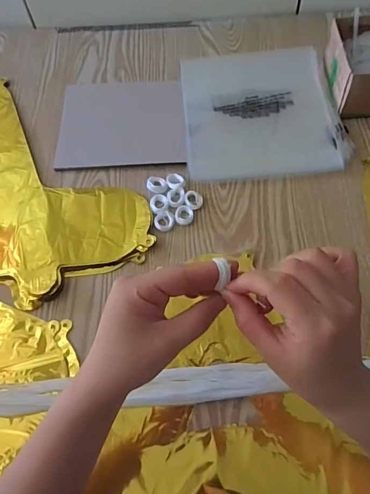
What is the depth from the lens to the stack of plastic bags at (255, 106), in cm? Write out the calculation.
Opposite edges: (185, 139), (350, 139)
Physical size parallel to the image plane ≈ 23.7 cm
Size in pixels = 350 - 185 = 165 px
Focal length ≈ 400 px
Depth = focal length · physical size / size in pixels = 400 · 23.7 / 165 = 57.5 cm
